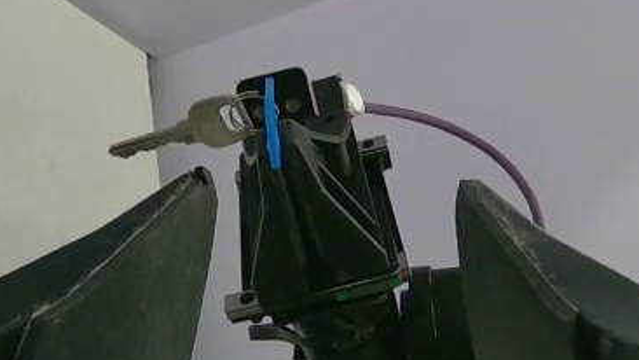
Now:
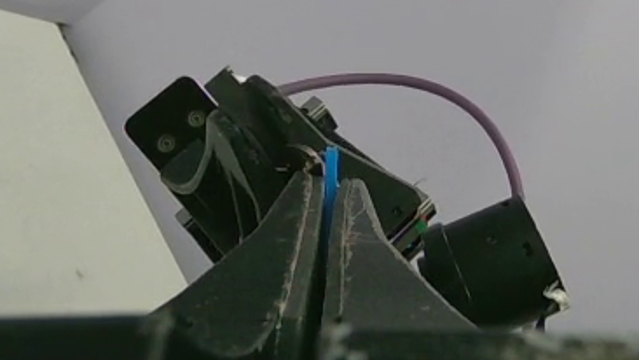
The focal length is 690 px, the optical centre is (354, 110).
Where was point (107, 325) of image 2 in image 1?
on the gripper
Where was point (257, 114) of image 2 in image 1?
moved
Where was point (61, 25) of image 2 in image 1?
[150, 56]
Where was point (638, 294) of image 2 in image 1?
out of view
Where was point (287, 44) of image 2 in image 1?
hidden
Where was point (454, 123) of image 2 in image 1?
hidden
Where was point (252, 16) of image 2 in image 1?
hidden
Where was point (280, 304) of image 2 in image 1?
on the gripper
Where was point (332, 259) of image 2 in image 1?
on the gripper
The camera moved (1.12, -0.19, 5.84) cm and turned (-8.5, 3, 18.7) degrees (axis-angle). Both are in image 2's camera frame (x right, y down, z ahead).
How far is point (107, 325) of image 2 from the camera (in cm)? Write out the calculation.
Match in image 1: it moves with the camera, so can't triangulate
Estimated depth ≈ 3.4 cm
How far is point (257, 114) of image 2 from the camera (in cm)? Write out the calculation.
Match in image 1: it moved, so can't triangulate
Estimated depth ≈ 28.2 cm
